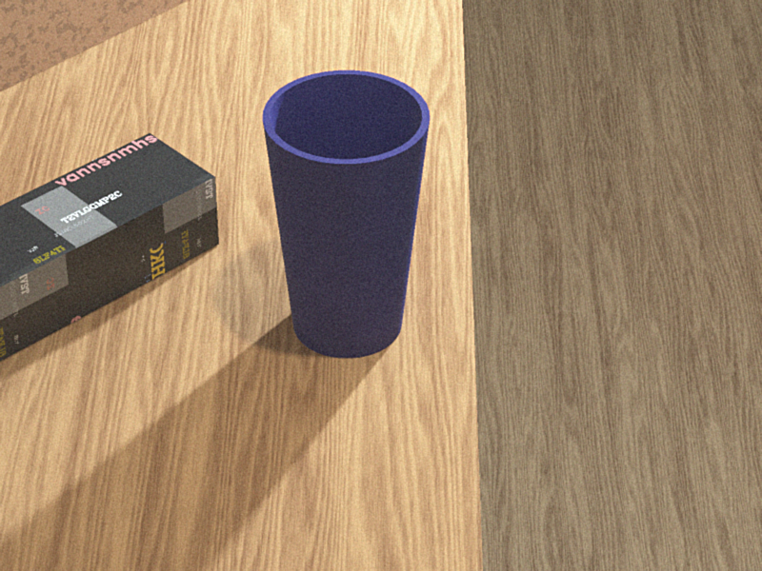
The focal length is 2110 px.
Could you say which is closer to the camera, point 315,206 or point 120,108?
point 315,206

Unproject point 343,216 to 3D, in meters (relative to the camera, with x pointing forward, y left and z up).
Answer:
(0.810, 0.014, 0.027)

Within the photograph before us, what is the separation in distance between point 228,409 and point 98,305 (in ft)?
0.279

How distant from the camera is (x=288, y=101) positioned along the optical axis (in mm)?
834

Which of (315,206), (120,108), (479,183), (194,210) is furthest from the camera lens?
(479,183)

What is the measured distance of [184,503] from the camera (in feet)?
2.618

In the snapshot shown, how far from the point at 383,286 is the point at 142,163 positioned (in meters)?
0.133

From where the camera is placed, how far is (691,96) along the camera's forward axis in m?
2.709

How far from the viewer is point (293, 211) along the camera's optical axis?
0.819m

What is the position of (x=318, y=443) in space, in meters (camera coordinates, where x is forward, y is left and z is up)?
(0.824, 0.024, -0.062)

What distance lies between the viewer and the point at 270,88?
3.350 ft

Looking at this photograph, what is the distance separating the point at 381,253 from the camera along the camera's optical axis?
0.829 metres

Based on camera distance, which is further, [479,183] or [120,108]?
[479,183]

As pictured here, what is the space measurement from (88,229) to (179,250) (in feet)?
0.168

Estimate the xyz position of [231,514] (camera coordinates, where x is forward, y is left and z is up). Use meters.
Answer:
(0.794, 0.056, -0.086)

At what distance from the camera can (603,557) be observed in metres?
2.069

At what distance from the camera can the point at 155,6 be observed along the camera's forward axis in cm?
107.0

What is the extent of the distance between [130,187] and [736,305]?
156.8 centimetres

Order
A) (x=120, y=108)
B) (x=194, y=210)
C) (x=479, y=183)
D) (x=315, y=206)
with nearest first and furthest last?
1. (x=315, y=206)
2. (x=194, y=210)
3. (x=120, y=108)
4. (x=479, y=183)

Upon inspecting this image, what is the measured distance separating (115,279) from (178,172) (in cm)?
5.4

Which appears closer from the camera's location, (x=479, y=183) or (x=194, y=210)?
(x=194, y=210)

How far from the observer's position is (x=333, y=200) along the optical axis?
805mm

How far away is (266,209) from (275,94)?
0.406 ft
